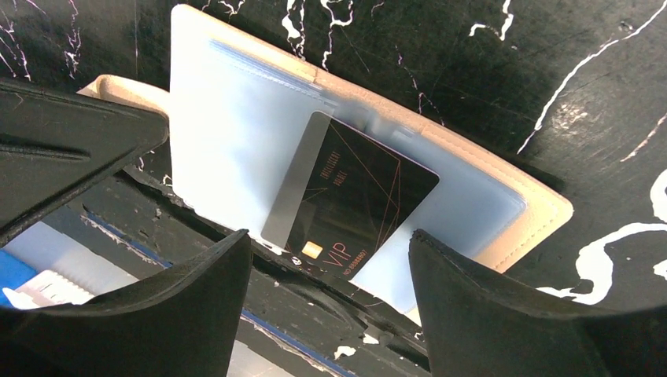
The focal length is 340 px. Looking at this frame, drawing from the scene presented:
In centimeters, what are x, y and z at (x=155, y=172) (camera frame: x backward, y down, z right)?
(-20.4, -1.2, -10.8)

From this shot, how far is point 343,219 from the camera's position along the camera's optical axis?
15.8 centimetres

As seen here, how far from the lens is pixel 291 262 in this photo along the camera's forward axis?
21.2 centimetres

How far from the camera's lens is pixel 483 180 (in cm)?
12.3

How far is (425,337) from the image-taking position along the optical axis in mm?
123

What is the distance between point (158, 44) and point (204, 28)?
3.3cm

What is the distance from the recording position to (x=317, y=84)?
4.96 inches

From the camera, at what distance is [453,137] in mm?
121

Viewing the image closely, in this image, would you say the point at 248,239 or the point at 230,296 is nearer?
the point at 230,296

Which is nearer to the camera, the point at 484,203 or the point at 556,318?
the point at 556,318

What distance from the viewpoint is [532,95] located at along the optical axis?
10.5 cm

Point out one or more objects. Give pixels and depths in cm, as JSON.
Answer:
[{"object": "black card", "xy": [355, 200], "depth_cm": 14.9}]

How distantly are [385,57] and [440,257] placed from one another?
2.70 inches

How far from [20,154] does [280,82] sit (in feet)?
0.310

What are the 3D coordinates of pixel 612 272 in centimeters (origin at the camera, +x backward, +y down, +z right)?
(-13.1, 3.1, 10.8)

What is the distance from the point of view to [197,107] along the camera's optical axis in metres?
0.149

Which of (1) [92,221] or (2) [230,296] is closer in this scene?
(2) [230,296]
